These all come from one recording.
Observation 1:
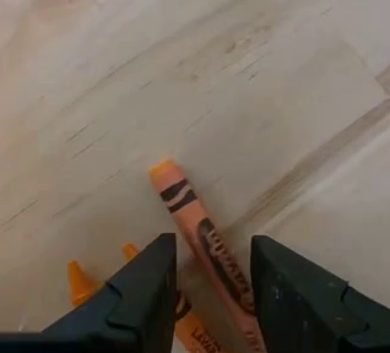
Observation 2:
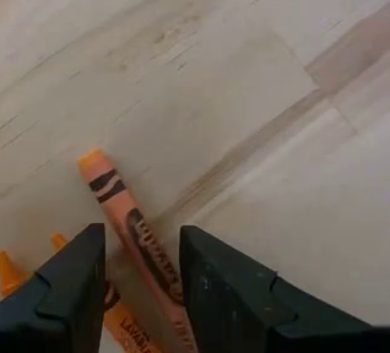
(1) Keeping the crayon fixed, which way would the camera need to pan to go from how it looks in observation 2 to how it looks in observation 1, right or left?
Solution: left
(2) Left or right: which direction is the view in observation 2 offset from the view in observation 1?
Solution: right
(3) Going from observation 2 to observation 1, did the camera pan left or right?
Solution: left
